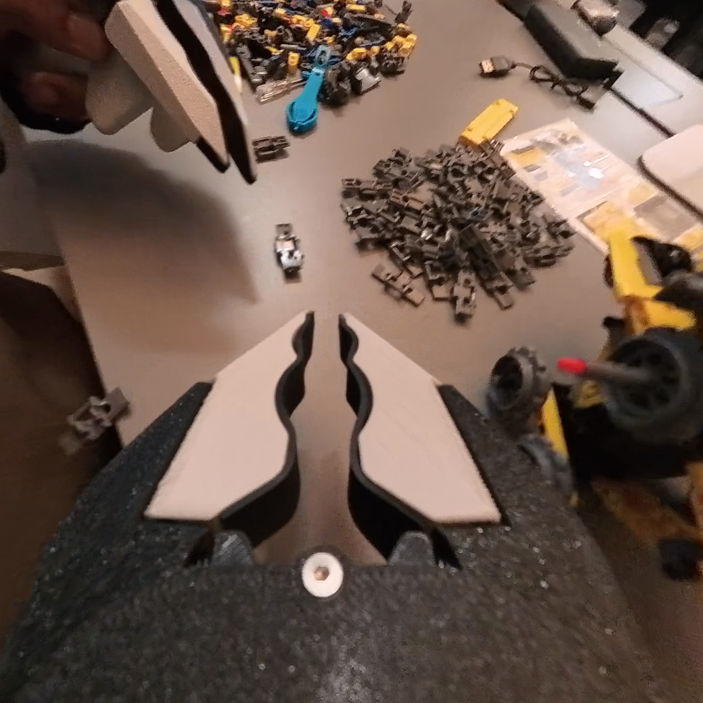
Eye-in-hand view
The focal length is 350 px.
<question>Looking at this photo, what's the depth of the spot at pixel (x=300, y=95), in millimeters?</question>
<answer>294 mm</answer>
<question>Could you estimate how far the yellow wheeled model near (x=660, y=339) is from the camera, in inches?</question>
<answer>4.9 in</answer>
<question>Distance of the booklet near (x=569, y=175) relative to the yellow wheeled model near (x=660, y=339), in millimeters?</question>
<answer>282 mm</answer>
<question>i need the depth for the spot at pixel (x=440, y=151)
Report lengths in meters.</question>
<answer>0.309 m</answer>
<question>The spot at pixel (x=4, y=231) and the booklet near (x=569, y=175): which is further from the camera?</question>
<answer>the spot at pixel (x=4, y=231)</answer>
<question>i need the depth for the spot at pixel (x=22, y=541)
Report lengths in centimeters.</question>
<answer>14.2 cm</answer>
